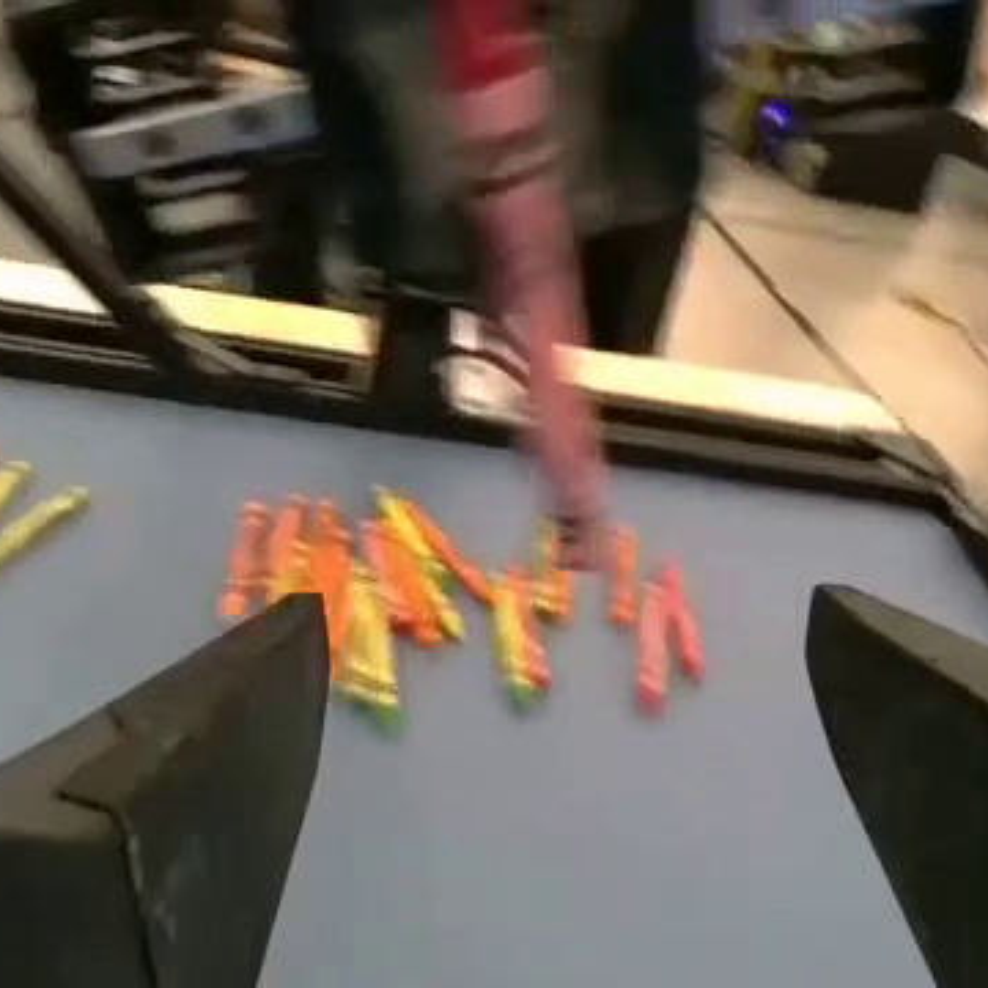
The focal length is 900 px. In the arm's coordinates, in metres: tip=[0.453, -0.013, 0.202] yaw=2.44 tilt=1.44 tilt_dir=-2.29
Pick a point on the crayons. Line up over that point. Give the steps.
Crayons: pixel (429, 583)
Spot straight below the gripper: below the image
Offset right in the image ≈ -0.005 m
Offset up in the image ≈ 0.276 m
Image right, in the arm's axes = (cos(yaw), sin(yaw)) = (cos(2.44), sin(2.44)) = (-0.764, 0.645)
Image up, in the arm's axes = (-sin(yaw), cos(yaw)) = (-0.645, -0.764)
Move = offset right × image right + offset up × image up = -0.005 × (-0.764, 0.645) + 0.276 × (-0.645, -0.764) = (-0.174, -0.214) m
New position = tip + move = (0.453, -0.013) + (-0.174, -0.214) = (0.279, -0.227) m
Distance to move = √((-0.174)² + (-0.214)²) = 0.276 m
Lined up before moving (within 0.02 m)? 0.276 ≥ 0.02, so no
